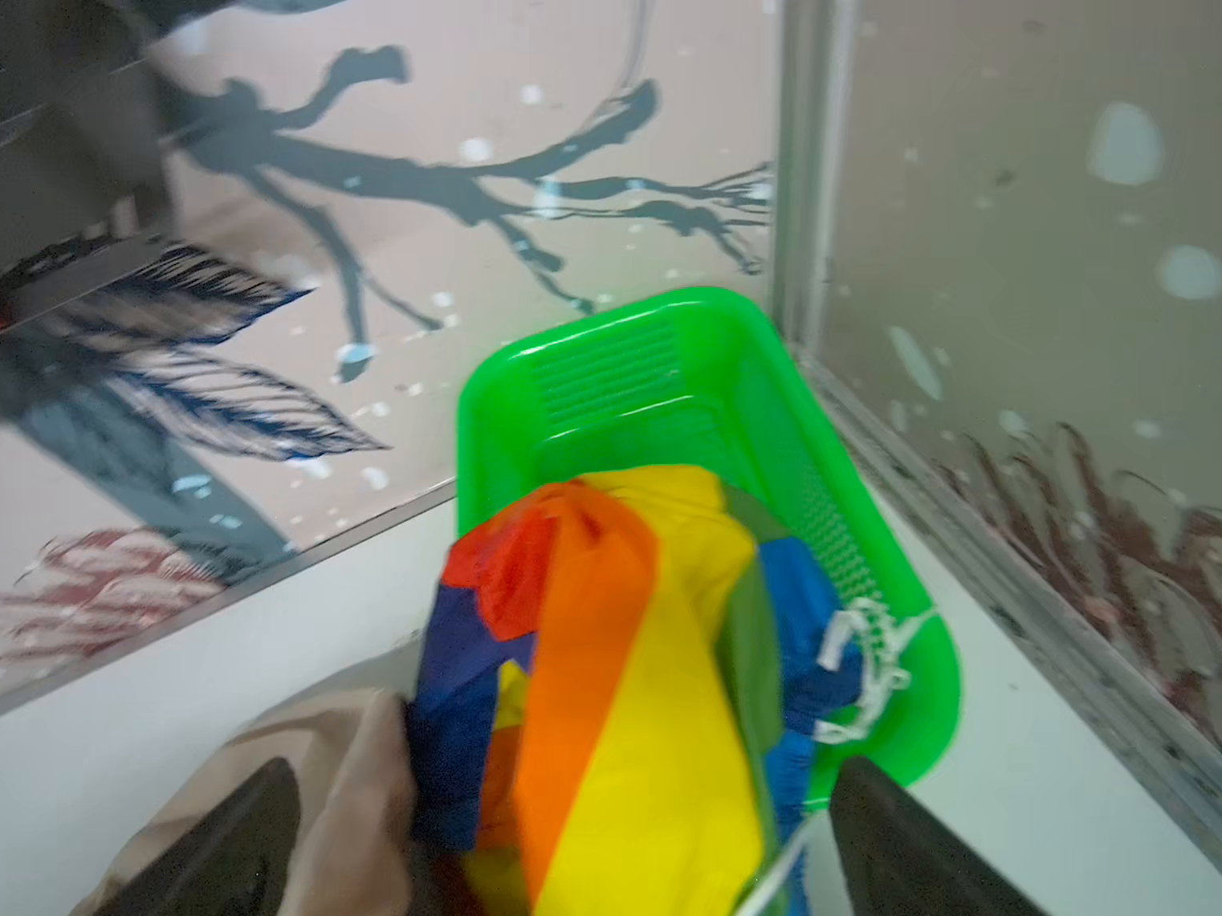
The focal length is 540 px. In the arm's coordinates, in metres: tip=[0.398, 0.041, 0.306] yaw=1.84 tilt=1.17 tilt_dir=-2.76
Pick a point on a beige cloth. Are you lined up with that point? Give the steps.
Beige cloth: pixel (354, 764)
Where the gripper would land if lowered vertically: (655, 868)
Offset right in the image ≈ -0.150 m
Offset up in the image ≈ 0.048 m
Image right, in the arm's axes = (cos(yaw), sin(yaw)) = (cos(1.84), sin(1.84)) = (-0.266, 0.964)
Image up, in the arm's axes = (-sin(yaw), cos(yaw)) = (-0.964, -0.266)
Move = offset right × image right + offset up × image up = -0.150 × (-0.266, 0.964) + 0.048 × (-0.964, -0.266) = (-0.006, -0.157) m
Goal = tip + move = (0.398, 0.041) + (-0.006, -0.157) = (0.392, -0.116) m
Length of the move = √((-0.006)² + (-0.157)²) = 0.157 m
Lined up (within 0.02 m)? 0.157 ≥ 0.02, so no
